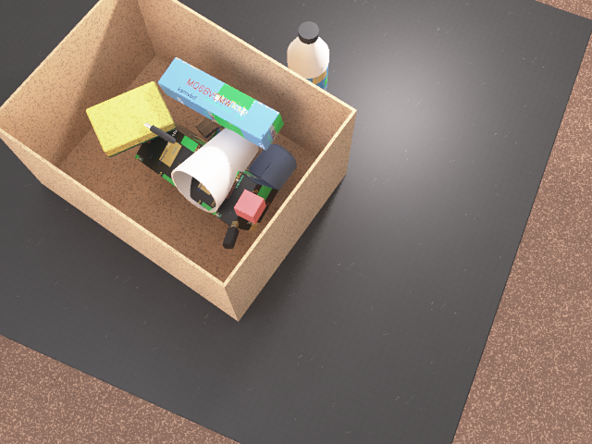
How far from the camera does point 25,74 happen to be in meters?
1.23

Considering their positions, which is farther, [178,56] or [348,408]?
[178,56]

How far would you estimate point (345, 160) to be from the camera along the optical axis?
109.9 cm

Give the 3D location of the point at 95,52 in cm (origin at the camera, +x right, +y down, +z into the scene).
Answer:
(-30.4, -25.7, 107.8)

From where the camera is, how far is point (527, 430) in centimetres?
185.5

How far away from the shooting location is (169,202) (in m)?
1.15

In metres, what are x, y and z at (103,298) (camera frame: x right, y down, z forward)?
(-0.299, 0.118, 1.104)

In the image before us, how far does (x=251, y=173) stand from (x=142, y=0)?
1.026ft

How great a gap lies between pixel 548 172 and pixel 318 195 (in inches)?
48.97

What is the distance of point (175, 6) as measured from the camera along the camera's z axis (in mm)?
1029

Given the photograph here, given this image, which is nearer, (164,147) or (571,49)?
(164,147)

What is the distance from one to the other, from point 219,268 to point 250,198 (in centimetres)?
18.8

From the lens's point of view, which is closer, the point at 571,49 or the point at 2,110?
the point at 2,110

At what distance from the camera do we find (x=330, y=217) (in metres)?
1.15

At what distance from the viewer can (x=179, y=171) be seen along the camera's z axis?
102.4 cm

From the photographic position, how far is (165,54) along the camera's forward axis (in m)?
1.21

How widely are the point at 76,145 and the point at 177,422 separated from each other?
94.4 centimetres
